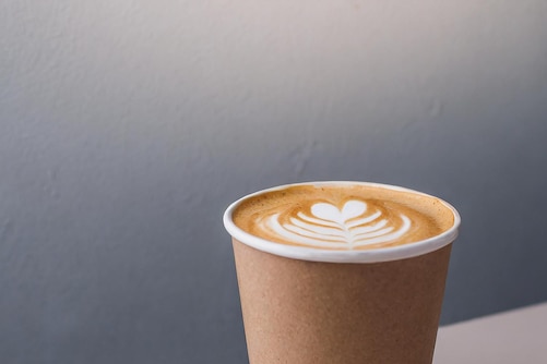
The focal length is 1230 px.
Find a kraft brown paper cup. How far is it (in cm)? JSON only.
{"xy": [340, 362], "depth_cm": 47.5}
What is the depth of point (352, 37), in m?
0.649
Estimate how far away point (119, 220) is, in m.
0.629
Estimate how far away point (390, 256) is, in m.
0.460
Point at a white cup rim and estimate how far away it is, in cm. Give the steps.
Pixel: (341, 253)
Endpoints: (225, 227), (456, 235)
Size in pixels = √((456 - 225)² + (235 - 227)²) = 231 px
Physical size ≈ 8.7 cm
Depth = focal length × physical size / size in pixels = 1230 × 8.7 / 231 = 46.3 cm
